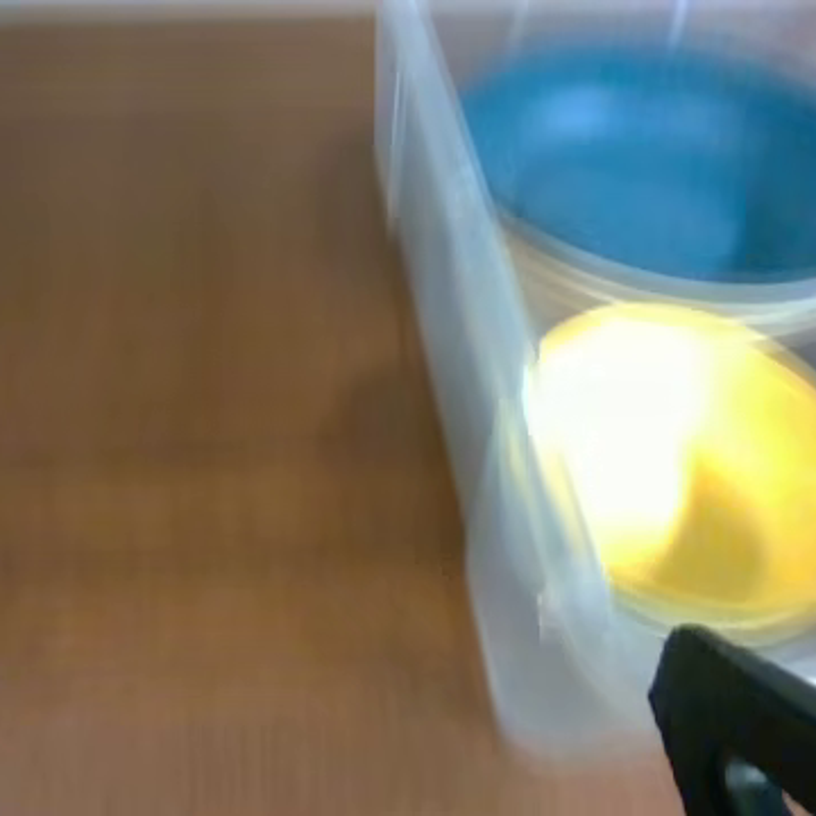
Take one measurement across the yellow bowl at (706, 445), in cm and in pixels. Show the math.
True size: about 13.2 cm
Opposite edges: (620, 304), (806, 629)
Apparent size = sqrt((806 - 620)^2 + (629 - 304)^2) = 374 px
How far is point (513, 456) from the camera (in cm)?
17.8
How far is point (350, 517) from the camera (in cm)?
30.7
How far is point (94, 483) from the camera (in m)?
0.313
